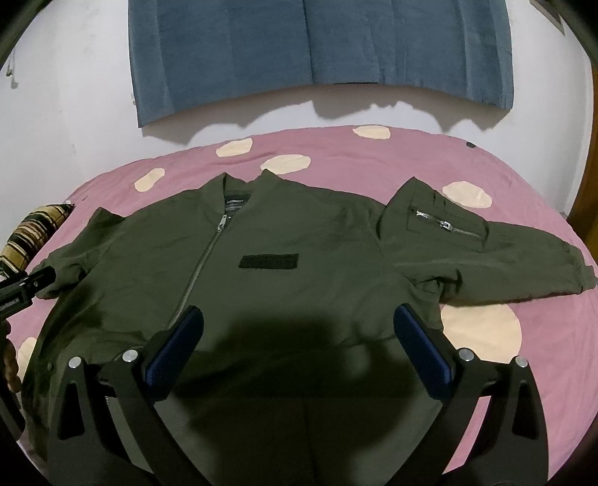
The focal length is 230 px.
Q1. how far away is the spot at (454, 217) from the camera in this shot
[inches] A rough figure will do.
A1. 10 in.

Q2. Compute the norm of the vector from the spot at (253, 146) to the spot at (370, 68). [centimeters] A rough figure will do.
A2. 45 cm.

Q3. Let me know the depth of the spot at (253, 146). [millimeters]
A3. 562 mm.

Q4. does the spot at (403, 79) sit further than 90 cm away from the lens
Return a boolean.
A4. False

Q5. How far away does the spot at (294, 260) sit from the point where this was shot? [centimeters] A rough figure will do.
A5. 25 cm.

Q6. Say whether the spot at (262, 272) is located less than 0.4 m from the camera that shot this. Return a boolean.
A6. True

